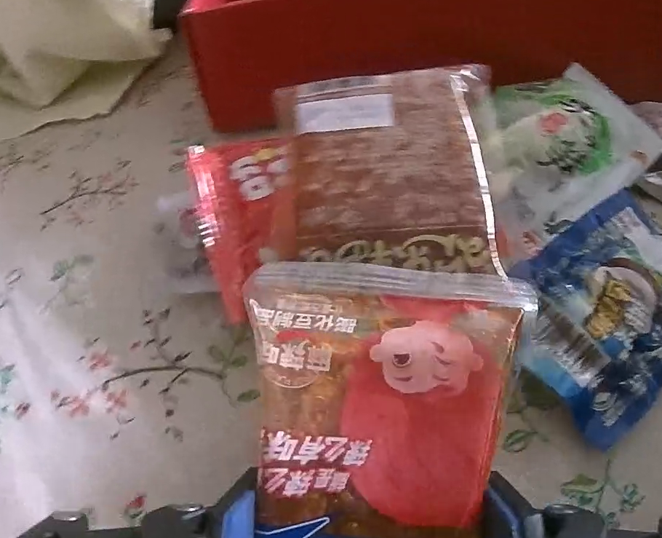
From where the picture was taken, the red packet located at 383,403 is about 4.6in away.
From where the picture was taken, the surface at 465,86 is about 7.6in away.
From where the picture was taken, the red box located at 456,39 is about 9.1in away.
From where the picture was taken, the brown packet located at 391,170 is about 7.0in away.
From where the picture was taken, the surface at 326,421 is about 4.6in away.
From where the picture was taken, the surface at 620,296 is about 6.6in away.
